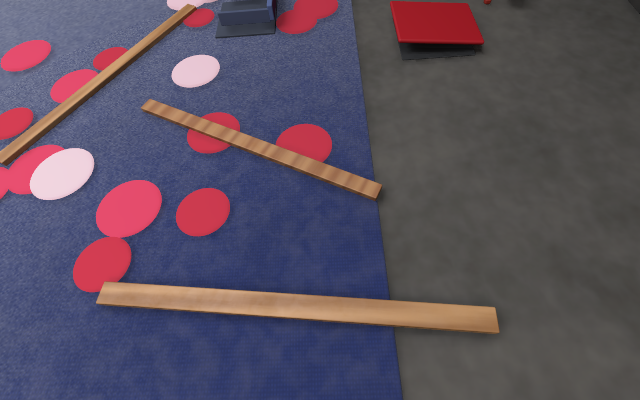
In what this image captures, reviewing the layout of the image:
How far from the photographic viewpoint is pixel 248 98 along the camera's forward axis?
1.026m

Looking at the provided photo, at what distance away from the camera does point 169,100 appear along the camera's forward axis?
3.425 feet

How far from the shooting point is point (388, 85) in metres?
1.033

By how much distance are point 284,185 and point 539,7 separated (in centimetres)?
115.4

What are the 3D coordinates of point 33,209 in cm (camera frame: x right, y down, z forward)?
(-76.5, 2.5, 87.0)

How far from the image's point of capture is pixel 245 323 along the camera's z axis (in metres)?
0.693

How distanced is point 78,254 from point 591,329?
3.786 ft

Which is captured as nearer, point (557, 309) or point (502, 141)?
point (557, 309)

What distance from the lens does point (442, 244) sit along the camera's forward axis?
76.5 cm

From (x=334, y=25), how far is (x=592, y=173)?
0.927 metres

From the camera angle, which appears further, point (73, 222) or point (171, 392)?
point (73, 222)

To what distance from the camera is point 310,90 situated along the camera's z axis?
1.027 metres

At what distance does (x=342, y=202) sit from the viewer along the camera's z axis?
0.822 meters

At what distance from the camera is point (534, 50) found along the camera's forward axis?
3.515ft

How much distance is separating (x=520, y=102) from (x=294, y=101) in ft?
2.211

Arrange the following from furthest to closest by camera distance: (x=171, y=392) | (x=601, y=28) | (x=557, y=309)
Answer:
(x=601, y=28) → (x=557, y=309) → (x=171, y=392)

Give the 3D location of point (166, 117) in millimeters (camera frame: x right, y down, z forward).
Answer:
(-463, -249, 983)

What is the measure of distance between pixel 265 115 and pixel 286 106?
0.071m

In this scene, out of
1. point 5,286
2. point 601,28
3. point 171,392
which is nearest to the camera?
point 171,392

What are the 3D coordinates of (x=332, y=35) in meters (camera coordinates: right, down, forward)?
(0.044, -0.584, 1.156)

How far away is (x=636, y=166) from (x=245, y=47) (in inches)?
47.60

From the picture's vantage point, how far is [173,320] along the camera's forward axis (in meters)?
0.705
